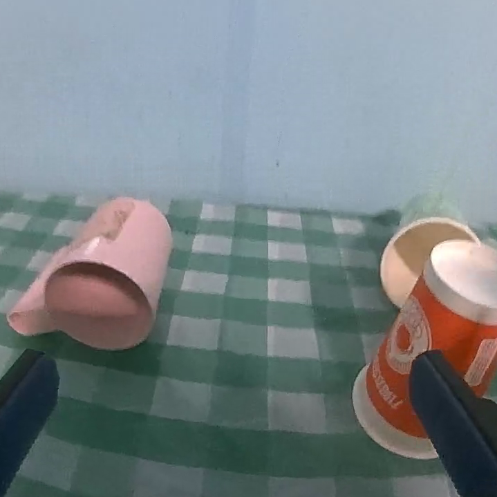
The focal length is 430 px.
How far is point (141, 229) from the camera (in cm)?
28.8
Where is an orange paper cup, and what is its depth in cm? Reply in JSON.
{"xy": [469, 294], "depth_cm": 17.5}
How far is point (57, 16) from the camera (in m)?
0.367
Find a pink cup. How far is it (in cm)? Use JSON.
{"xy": [97, 291], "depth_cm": 26.4}
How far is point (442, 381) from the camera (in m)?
0.091
